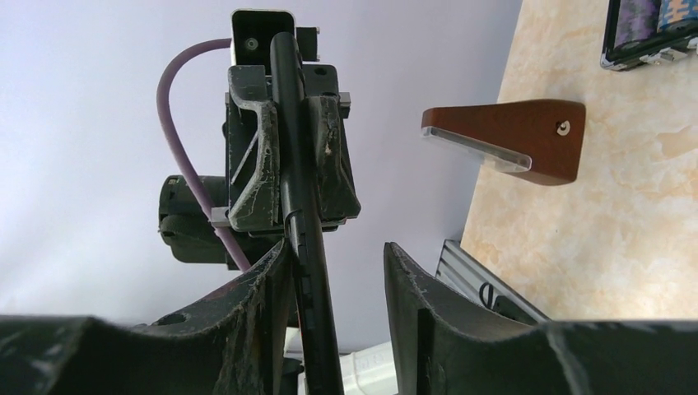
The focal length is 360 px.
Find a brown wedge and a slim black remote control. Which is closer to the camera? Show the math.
Brown wedge: pixel (510, 140), depth ≈ 44.2 cm
Slim black remote control: pixel (309, 281), depth ≈ 11.7 cm
Comparison: 11.7 < 44.2
Closer to the camera: slim black remote control
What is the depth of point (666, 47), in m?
0.330
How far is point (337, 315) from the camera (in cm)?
76.0
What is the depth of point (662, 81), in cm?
36.6
